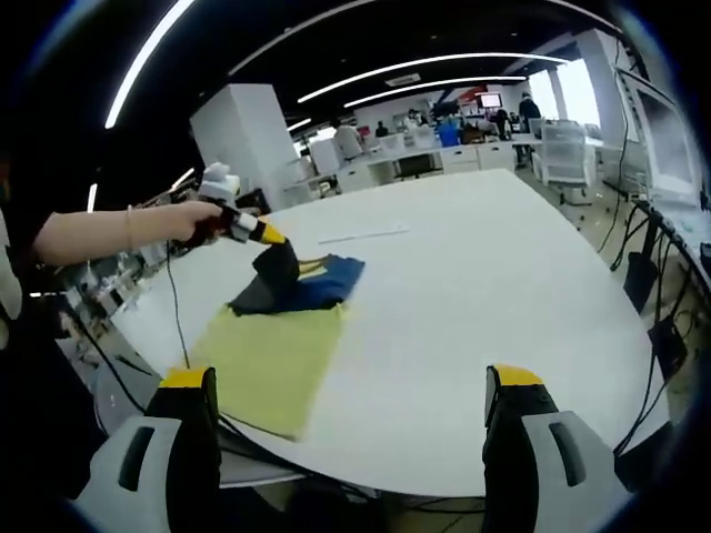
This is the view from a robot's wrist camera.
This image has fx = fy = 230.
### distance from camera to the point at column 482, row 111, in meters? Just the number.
3.59

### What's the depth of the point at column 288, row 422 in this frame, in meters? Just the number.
0.25

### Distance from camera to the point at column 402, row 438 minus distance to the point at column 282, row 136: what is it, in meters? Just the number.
-2.93

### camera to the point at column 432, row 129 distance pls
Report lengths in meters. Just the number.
2.06

